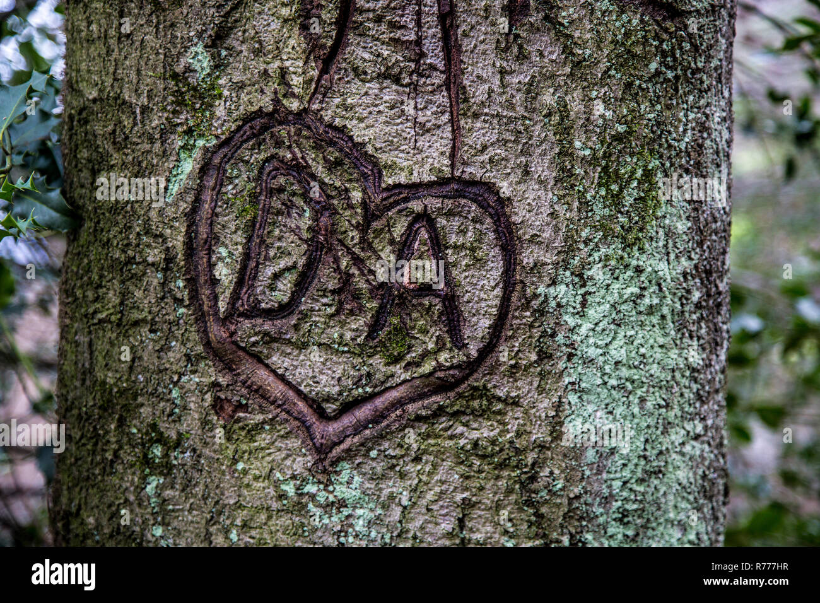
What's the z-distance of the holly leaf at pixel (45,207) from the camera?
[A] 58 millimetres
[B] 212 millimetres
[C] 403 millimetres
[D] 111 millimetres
[C]
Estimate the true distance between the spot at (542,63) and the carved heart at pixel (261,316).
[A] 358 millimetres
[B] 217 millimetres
[B]
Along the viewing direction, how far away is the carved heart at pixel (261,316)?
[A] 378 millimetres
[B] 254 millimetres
[A]
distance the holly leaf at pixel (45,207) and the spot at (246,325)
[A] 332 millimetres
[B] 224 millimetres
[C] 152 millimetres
[C]
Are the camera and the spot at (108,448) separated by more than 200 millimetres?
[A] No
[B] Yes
[B]
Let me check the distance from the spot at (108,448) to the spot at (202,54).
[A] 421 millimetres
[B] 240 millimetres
[B]
